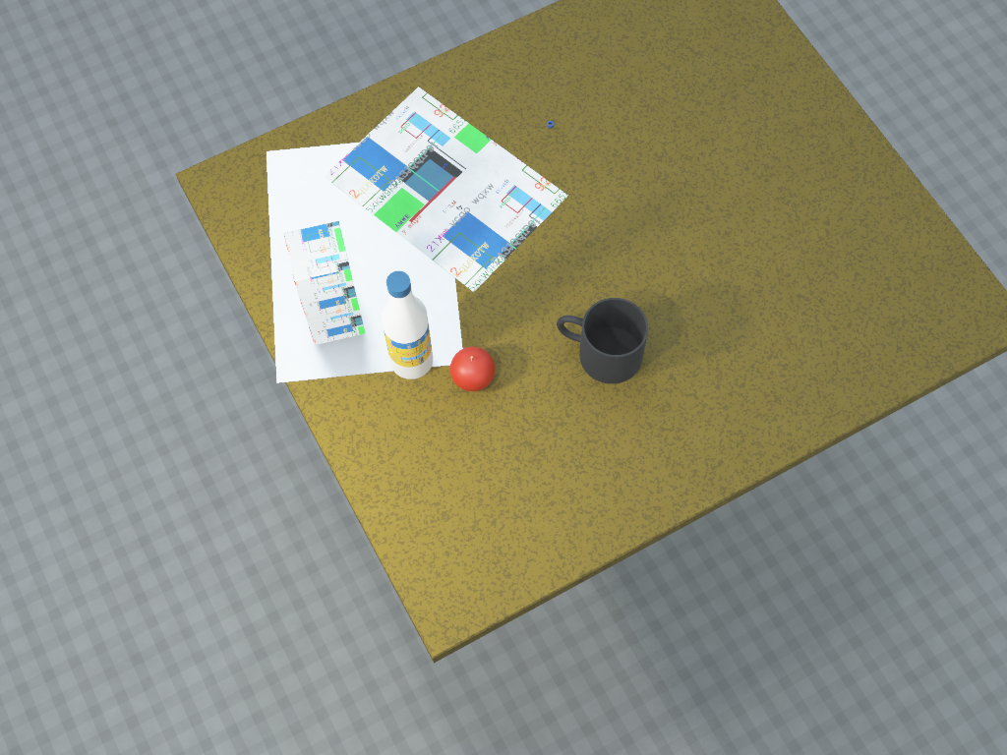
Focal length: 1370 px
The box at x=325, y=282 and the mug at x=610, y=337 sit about 0.41 m from each other.
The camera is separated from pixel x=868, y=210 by 2.00 m.
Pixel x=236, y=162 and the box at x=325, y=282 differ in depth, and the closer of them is the box at x=325, y=282.
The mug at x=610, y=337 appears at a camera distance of 1.92 m.
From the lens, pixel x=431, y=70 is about 2.11 m away.
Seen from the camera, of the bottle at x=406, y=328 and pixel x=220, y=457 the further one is pixel x=220, y=457.
